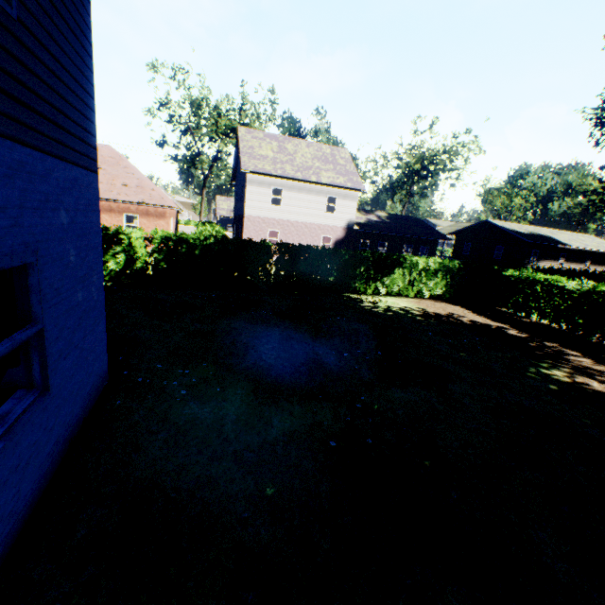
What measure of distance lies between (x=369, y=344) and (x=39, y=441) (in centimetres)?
736

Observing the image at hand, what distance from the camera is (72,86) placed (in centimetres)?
366

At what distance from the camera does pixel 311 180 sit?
26.0 meters

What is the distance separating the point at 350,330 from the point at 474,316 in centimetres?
759

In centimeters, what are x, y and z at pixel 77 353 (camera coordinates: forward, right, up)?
(409, -304, -68)

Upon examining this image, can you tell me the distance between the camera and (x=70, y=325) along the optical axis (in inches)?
151

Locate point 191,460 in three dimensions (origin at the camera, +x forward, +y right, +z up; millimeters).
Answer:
(3926, -1441, -2055)

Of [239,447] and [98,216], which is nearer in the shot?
[239,447]

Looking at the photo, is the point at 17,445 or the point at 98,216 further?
the point at 98,216

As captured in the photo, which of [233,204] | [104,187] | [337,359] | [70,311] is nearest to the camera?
[70,311]

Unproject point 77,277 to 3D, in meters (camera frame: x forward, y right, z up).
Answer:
(3.98, -2.97, 0.33)

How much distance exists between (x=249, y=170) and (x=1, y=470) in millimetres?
24863

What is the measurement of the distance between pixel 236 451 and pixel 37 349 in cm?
261

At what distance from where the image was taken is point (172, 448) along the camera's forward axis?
409 centimetres

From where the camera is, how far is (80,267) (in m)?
4.09

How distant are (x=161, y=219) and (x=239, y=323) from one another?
18.3 m

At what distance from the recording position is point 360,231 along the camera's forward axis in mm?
28828

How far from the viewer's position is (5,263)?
249cm

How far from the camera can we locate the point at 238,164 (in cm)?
3098

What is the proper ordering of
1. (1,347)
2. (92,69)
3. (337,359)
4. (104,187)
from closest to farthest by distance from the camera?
1. (1,347)
2. (92,69)
3. (337,359)
4. (104,187)

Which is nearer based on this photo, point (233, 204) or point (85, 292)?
point (85, 292)

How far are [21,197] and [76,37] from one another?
8.33ft

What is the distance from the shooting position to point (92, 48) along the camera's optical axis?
4.25 metres
